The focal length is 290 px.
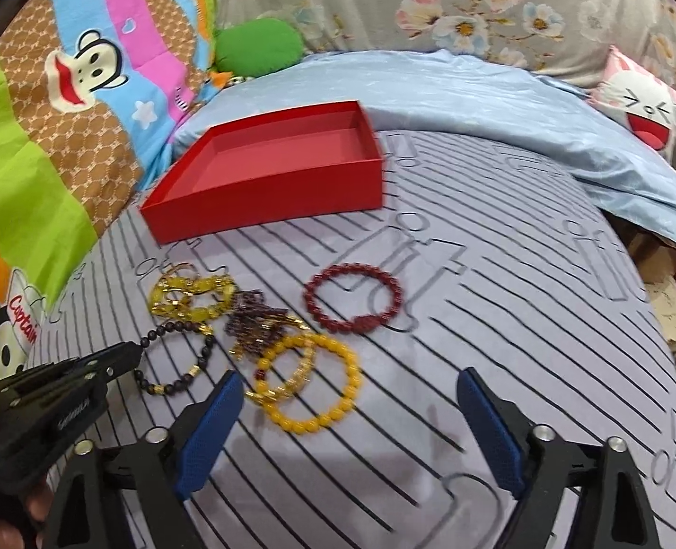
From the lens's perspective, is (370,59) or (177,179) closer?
(177,179)

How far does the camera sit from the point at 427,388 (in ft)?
0.49

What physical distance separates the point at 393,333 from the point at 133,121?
540mm

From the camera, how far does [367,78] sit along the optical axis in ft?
1.88

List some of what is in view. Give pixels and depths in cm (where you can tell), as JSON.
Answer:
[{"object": "orange bracelet", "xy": [321, 385]}, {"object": "striped grey sheet", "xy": [515, 333], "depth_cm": 16.3}, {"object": "light blue quilt", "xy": [468, 106], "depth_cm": 40.6}, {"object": "pink face cushion", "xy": [647, 110]}]

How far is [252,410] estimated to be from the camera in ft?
0.50

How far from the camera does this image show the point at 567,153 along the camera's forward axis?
13.35 inches

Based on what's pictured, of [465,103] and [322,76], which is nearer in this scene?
[465,103]

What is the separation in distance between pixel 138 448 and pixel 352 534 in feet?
0.36

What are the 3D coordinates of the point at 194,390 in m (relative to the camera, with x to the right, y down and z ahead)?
(-0.095, 0.074, 0.164)

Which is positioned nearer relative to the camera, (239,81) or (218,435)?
(218,435)

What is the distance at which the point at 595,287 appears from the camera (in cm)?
17.3

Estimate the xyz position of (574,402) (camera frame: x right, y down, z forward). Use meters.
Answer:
(0.144, 0.075, 0.123)

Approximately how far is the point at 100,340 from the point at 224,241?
15.5cm

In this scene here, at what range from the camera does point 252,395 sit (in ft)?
0.51

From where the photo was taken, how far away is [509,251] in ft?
0.69

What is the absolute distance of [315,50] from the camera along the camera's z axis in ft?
3.06

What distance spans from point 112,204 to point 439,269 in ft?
1.53
